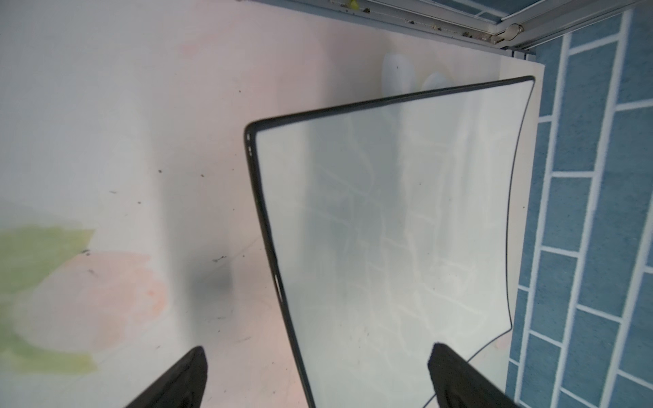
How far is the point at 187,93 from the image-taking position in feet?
0.324

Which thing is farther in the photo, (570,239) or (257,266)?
(570,239)

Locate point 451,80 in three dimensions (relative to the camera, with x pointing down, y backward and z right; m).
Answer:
(-0.105, -0.181, 0.106)

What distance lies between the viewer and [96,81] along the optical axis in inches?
3.35

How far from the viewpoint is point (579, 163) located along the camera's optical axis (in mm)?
264

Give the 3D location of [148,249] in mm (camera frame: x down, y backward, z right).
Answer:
(11, -100, -74)

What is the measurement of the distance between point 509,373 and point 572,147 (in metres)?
0.329

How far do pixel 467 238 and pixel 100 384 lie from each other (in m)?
0.259

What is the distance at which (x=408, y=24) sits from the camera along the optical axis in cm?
22.3

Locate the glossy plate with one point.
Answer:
[388, 230]

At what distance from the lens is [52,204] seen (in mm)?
84

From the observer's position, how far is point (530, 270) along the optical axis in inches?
12.74

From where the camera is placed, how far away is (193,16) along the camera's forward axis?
0.315ft

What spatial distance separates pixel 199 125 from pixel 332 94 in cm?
7.4

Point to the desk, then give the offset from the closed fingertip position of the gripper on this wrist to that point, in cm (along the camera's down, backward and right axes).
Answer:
(141, 105), offset (-9.5, 0.2, -7.0)

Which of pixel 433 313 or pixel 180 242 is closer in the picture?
pixel 180 242

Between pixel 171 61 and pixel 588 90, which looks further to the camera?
pixel 588 90

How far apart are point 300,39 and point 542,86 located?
0.303 metres

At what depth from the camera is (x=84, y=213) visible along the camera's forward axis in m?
0.089
